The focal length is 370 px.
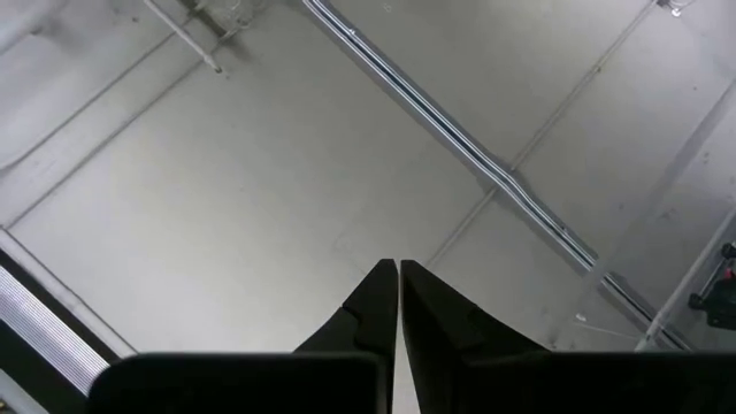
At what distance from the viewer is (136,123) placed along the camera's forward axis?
1404 millimetres

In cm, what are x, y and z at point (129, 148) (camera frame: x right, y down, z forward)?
(-88.4, -23.1, 138.9)

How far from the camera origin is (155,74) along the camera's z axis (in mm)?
1437

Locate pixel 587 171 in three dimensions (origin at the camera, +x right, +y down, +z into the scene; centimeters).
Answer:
(85.6, -14.8, 142.3)

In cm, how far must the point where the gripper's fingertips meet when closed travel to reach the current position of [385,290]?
2.6

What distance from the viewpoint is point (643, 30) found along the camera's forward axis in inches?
56.45

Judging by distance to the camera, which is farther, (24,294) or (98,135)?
(98,135)

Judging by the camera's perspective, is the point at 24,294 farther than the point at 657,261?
No

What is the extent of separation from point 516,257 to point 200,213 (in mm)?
1200

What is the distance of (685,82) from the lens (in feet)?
4.678

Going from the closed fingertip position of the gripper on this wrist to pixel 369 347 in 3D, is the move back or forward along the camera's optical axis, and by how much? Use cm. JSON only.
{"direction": "back", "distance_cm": 5.0}

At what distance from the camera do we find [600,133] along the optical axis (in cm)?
142.6

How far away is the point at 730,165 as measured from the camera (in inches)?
56.34

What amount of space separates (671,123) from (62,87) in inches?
92.46

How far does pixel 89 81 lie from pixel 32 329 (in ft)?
3.009

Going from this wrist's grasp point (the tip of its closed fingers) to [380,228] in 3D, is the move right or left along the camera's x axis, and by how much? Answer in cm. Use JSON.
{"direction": "right", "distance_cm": 4.8}

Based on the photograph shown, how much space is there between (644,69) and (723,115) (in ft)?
1.135

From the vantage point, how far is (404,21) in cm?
146.5

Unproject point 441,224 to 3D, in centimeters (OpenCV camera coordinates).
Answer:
(29.2, 5.6, 142.7)

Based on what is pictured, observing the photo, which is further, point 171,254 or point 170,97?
point 170,97

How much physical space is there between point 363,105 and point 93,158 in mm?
1039

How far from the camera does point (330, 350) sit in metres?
0.059

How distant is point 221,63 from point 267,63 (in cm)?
18.0

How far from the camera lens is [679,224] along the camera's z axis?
4.672 feet

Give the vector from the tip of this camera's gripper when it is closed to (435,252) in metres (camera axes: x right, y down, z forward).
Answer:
(0.258, 0.142, 1.310)
